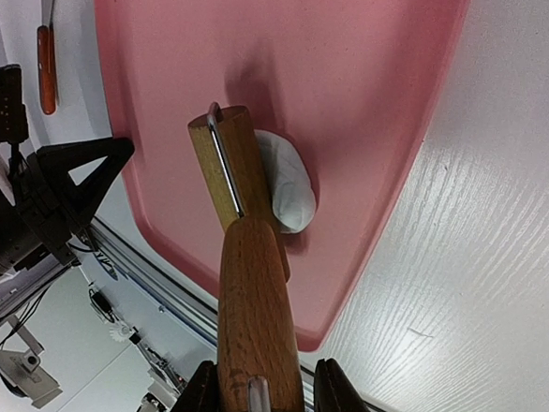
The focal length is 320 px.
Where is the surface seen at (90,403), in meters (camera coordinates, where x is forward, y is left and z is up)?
(1.452, 1.092, -1.164)

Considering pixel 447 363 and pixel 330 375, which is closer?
pixel 330 375

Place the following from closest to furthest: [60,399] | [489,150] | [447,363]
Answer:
1. [489,150]
2. [447,363]
3. [60,399]

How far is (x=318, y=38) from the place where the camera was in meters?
0.118

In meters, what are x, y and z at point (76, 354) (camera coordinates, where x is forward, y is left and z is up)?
(1.434, 1.102, -0.822)

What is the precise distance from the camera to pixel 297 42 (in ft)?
0.408

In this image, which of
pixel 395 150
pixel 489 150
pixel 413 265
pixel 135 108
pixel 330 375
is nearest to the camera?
pixel 330 375

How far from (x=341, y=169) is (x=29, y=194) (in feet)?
0.689

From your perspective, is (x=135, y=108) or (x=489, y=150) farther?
(x=135, y=108)

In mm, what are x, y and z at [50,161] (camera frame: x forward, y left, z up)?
(208, 174, 35)

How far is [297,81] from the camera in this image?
0.444 ft

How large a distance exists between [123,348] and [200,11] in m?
1.983

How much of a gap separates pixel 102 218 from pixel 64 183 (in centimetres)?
22.8

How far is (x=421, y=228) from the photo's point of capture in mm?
139

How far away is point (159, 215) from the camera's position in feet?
0.968

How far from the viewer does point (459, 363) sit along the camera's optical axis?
16.8 cm

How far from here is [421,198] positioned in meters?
0.131

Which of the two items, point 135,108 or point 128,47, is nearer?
point 128,47

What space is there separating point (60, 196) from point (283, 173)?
0.569ft

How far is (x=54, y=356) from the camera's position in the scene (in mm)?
1340

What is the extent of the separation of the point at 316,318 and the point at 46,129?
470mm

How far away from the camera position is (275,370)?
0.079 meters

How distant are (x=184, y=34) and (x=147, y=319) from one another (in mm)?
577
